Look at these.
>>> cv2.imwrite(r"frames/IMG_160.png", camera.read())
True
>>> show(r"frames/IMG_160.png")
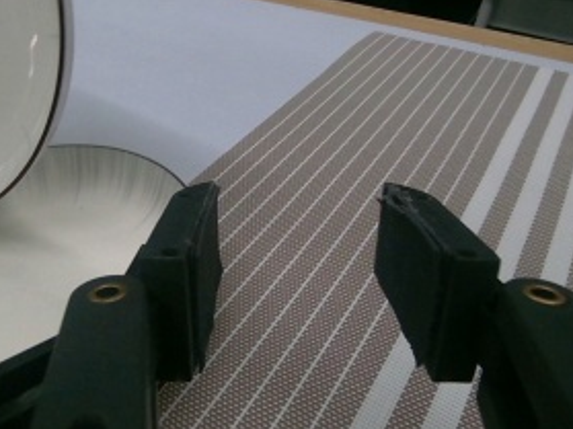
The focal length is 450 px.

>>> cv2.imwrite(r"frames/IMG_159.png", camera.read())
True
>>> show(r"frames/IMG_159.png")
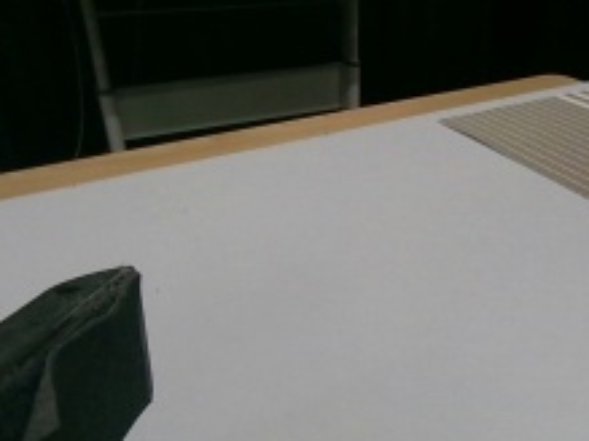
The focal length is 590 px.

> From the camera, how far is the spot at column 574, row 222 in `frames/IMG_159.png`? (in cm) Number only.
35.7
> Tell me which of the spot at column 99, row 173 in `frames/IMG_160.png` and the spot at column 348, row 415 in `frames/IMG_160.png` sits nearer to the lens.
spot at column 348, row 415 in `frames/IMG_160.png`
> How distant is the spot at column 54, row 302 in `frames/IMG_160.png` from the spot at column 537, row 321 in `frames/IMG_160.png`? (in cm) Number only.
20.4
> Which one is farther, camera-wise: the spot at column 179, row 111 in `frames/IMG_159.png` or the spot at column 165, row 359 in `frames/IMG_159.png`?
spot at column 179, row 111 in `frames/IMG_159.png`
